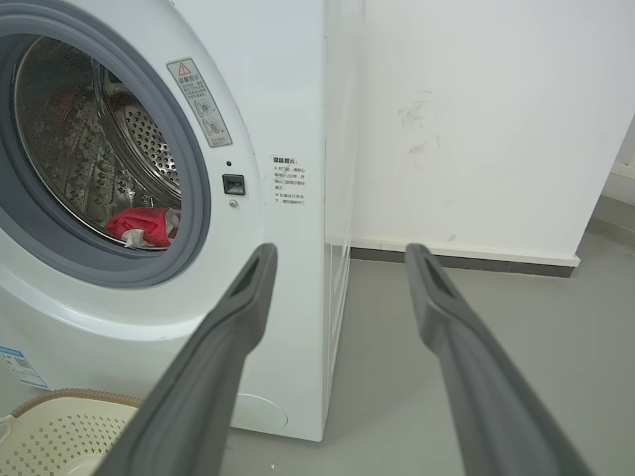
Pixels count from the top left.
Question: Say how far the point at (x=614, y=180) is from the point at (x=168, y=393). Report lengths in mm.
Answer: about 1771 mm

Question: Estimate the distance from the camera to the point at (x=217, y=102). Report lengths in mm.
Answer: about 312 mm

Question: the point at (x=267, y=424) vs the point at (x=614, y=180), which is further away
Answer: the point at (x=614, y=180)

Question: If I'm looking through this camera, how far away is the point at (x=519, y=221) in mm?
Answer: about 912 mm

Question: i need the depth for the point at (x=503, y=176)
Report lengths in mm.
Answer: about 864 mm

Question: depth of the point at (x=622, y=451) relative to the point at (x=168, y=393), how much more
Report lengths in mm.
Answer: about 474 mm

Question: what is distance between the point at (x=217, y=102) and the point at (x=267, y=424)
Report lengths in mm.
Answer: about 510 mm

